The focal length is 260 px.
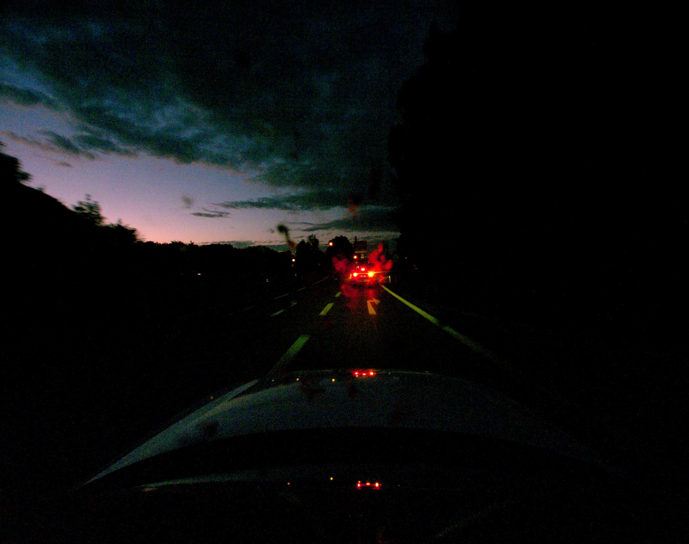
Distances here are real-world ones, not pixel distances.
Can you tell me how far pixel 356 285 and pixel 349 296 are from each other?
8.60 metres

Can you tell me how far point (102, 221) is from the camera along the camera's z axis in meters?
29.9

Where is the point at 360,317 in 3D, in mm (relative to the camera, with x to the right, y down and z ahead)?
(361, 1535, 8515)

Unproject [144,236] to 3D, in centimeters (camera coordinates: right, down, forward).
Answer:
(-2811, -456, 3532)

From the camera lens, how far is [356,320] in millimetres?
7994

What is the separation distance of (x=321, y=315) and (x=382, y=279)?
24814 mm

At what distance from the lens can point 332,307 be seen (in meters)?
10.8

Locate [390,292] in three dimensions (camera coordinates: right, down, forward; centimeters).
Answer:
(271, 146, 1695)

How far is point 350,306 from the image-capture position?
10.9m

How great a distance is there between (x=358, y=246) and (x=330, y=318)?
4210 centimetres

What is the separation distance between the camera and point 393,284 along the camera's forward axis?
25.1 meters

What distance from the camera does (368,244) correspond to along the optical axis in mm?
49766

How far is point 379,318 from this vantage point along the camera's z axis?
324 inches

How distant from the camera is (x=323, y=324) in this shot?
748 centimetres

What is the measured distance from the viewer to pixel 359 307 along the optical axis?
10693 millimetres
